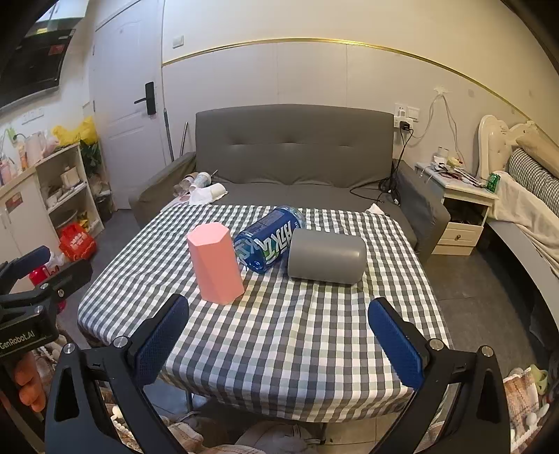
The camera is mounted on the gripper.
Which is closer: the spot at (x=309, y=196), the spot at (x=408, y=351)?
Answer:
The closer one is the spot at (x=408, y=351).
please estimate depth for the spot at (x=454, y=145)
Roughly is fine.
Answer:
The depth is 98 cm.
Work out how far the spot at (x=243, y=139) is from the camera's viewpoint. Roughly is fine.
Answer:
Depth: 113 cm.
